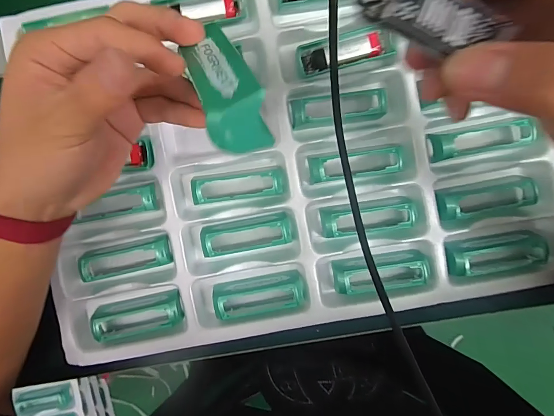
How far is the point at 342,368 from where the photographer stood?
300 mm

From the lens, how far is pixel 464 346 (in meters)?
1.168

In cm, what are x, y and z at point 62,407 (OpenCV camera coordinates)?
(-33.8, 31.1, 51.7)

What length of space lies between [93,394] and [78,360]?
1.103 feet

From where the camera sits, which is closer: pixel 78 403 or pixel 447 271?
pixel 447 271

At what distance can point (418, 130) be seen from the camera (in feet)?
0.994

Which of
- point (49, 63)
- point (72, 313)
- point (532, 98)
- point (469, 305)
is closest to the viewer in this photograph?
point (532, 98)

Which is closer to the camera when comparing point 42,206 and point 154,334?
point 42,206

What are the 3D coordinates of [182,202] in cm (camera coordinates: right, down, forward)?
(-8.9, -0.6, 30.9)

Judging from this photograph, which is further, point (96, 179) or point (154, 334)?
point (154, 334)

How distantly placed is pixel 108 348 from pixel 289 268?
18.0cm

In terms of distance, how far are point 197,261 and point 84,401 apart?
40.7 centimetres

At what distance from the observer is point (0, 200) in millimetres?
169

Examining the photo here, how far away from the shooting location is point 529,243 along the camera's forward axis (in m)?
0.327

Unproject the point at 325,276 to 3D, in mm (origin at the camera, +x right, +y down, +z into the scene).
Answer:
(43, 63, 330)

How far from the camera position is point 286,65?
0.308 m

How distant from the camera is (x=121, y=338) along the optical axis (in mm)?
297

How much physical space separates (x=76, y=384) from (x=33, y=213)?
18.51 inches

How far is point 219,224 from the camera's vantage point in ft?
1.005

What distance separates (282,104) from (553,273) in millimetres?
271

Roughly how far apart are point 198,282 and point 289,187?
4.90 inches

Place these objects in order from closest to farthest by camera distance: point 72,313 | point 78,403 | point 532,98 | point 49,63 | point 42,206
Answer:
point 532,98
point 49,63
point 42,206
point 72,313
point 78,403

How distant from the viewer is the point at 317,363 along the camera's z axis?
0.304 meters
